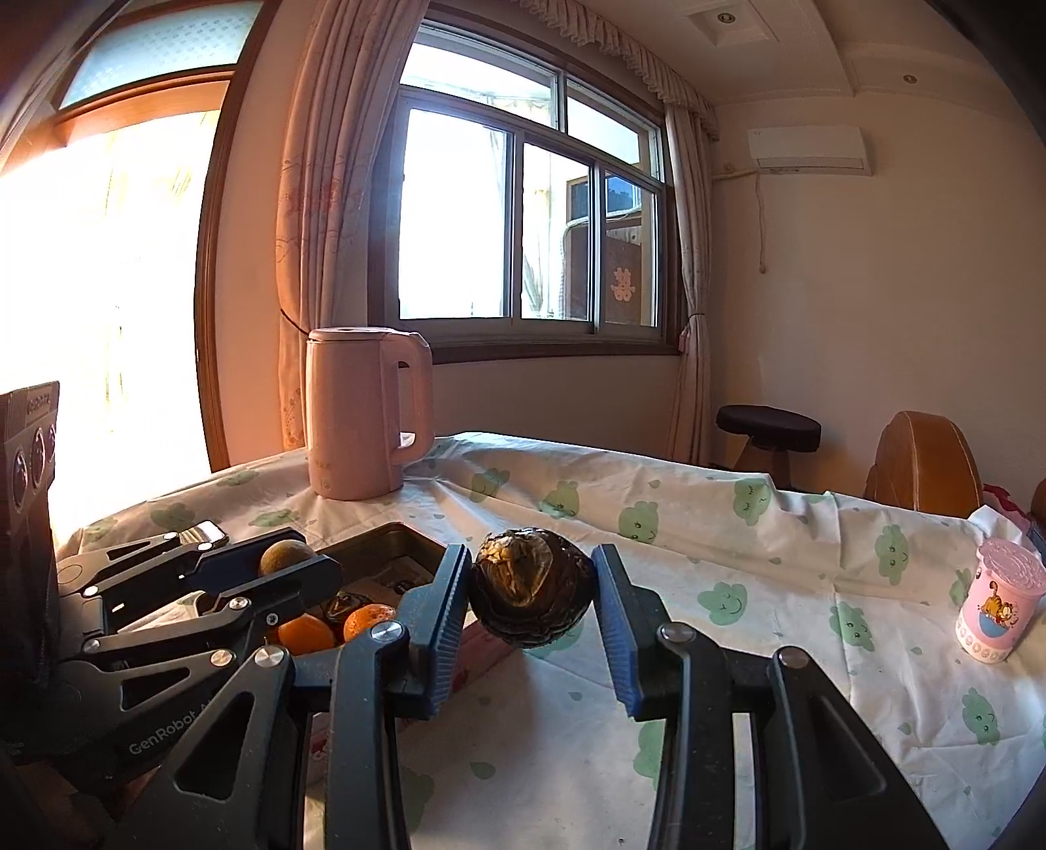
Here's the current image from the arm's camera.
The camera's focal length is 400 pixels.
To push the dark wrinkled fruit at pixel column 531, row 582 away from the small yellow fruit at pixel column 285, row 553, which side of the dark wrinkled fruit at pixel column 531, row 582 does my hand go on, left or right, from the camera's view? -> Left
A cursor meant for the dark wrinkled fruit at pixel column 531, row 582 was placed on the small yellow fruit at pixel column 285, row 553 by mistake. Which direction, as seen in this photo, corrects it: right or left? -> Right
